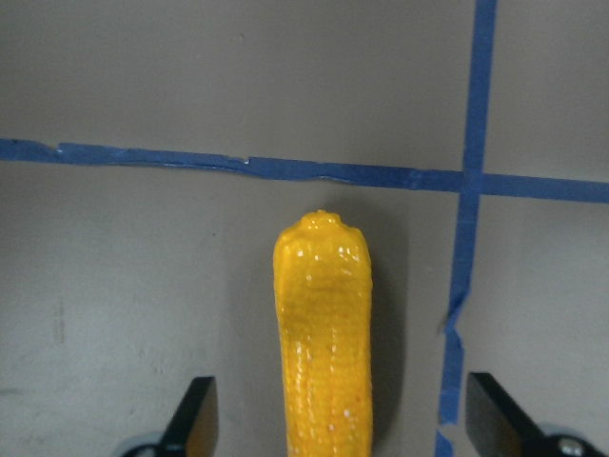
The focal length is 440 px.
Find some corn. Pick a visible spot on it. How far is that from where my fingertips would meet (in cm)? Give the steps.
Where the fingertips would meet: at (340, 390), depth ≈ 16.0 cm
Corn: at (322, 257), depth ≈ 17.3 cm
Ahead = object depth − fingertip depth = 17.3 − 16.0 = 1.3 cm
Right of the fingertips ≈ -0.6 cm
Down from the fingertips ≈ -4.7 cm
Distance = √(ahead² + right² + down²) = √(1.3² + (-0.6)² + (-4.7)²) = 4.9 cm
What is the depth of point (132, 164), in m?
0.204
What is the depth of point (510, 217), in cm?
20.6
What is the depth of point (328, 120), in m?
0.201
